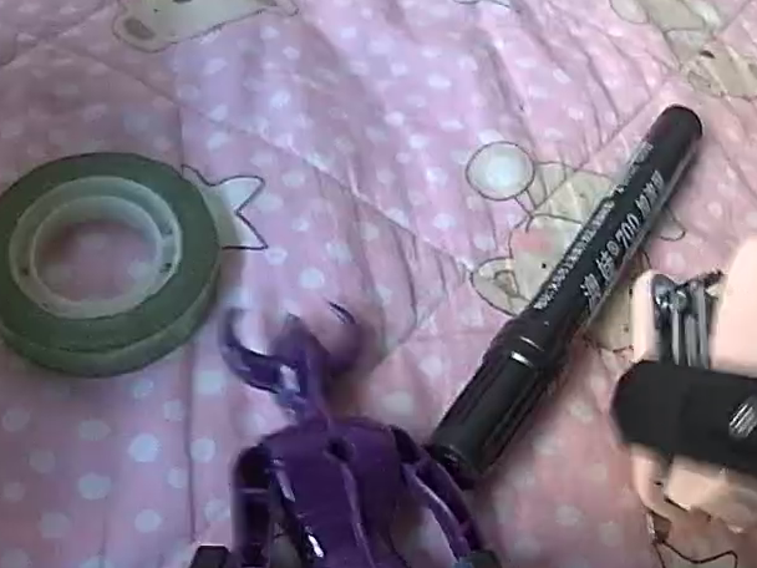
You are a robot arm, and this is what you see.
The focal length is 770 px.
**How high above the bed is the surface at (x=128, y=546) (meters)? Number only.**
0.000

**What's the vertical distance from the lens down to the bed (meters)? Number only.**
0.129

